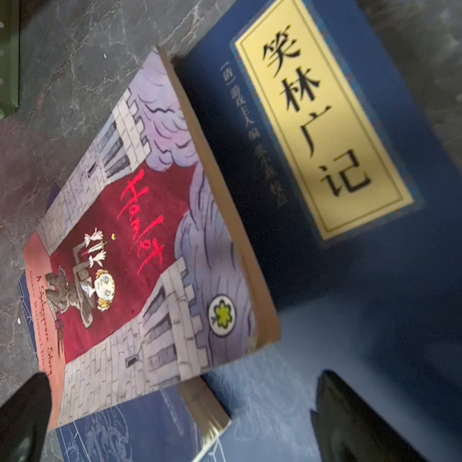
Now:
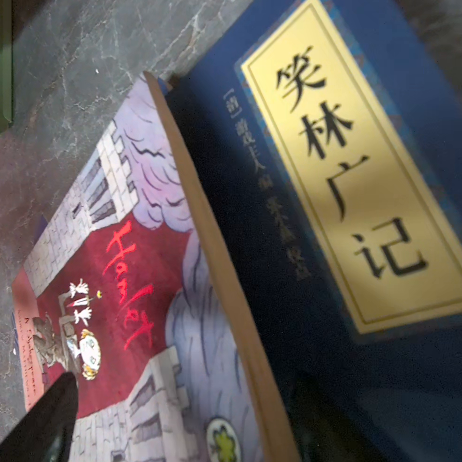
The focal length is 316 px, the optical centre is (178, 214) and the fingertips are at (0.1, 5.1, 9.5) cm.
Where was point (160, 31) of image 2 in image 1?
[164, 19]
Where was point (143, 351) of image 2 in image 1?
[154, 270]
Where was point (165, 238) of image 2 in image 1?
[174, 175]
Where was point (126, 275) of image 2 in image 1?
[139, 214]
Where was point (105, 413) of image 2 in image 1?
[119, 332]
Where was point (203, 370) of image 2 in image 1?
[206, 266]
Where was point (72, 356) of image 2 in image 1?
[87, 296]
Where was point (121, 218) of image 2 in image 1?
[134, 168]
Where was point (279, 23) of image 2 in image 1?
[265, 8]
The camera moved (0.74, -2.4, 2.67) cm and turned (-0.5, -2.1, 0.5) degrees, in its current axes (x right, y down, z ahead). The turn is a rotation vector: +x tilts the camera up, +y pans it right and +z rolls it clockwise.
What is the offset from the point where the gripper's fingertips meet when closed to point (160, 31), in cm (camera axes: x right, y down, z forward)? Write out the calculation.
Same point in image 1: (164, 19)
Lens distortion: small, but non-square pixels can throw off triangulation
Estimated depth: about 17.7 cm
Right of the camera: about -1.0 cm
Down from the camera: about -9.6 cm
Offset = (right, down, depth) - fingertips = (-1.0, -9.6, 17.7) - (0.1, 5.1, 9.5) = (-1.1, -14.7, 8.2) cm
If I closed now, would that point be between the fingertips? no
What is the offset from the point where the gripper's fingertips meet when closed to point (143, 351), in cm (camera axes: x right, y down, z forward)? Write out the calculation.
Same point in image 1: (154, 270)
Lens distortion: small
Without the rotation = (154, 270) rotated by (0.5, 2.1, -0.5) degrees = (166, 267)
Parallax in y = 267 - 351 = -84 px
Pixels from centre = 267 - 214 = 53 px
Depth = (focal length * move down - pixels from centre * move ahead) / parallax = (316 * (-2.4) - 53 * 2.67) / (-84) = (-758.4 - 141.51) / (-84) = -899.91 / (-84) = 10.7 cm
Right of the camera: about -1.2 cm
Down from the camera: about 4.3 cm
Offset = (right, down, depth) - fingertips = (-1.2, 4.3, 10.7) - (0.1, 5.1, 9.5) = (-1.3, -0.8, 1.2) cm
If I closed now, would that point be between the fingertips? maybe
